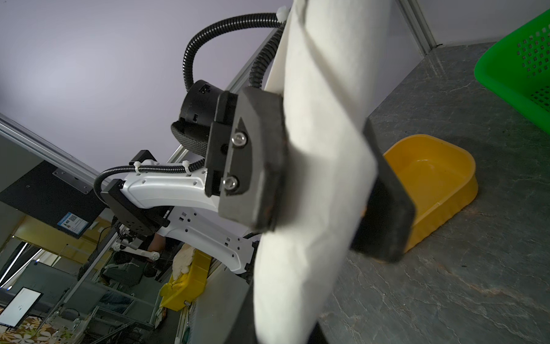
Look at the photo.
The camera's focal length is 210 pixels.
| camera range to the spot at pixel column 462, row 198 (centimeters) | 33.0 |
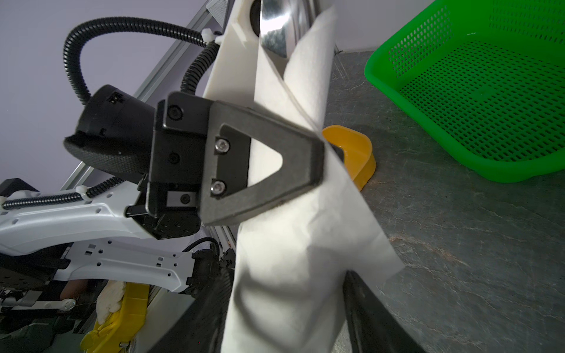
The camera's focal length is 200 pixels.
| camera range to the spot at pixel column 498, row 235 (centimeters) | 26.8 |
